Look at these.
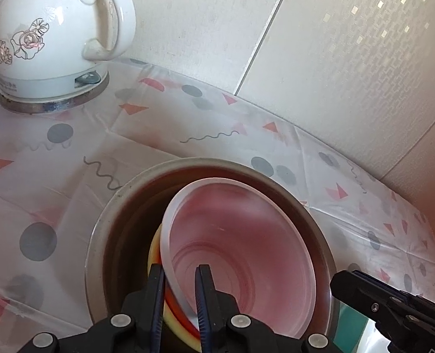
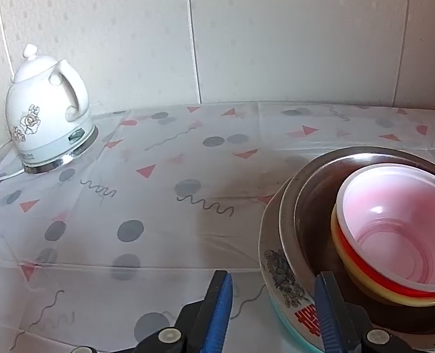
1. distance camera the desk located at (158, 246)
~28.2 centimeters
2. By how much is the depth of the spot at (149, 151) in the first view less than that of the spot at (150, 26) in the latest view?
22.1 centimeters
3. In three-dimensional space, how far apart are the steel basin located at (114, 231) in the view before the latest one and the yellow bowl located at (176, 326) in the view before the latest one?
~6.2 centimeters
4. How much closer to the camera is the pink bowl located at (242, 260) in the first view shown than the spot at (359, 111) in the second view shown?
28.2 centimeters
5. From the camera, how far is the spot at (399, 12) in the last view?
~41.4 centimeters
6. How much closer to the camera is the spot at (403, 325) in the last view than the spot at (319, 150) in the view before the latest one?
25.6 centimeters
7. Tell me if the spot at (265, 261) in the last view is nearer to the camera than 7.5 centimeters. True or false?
false
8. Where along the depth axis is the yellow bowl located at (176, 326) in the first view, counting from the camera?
~10.8 centimeters
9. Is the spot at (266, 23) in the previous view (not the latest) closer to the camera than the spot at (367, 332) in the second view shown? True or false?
false
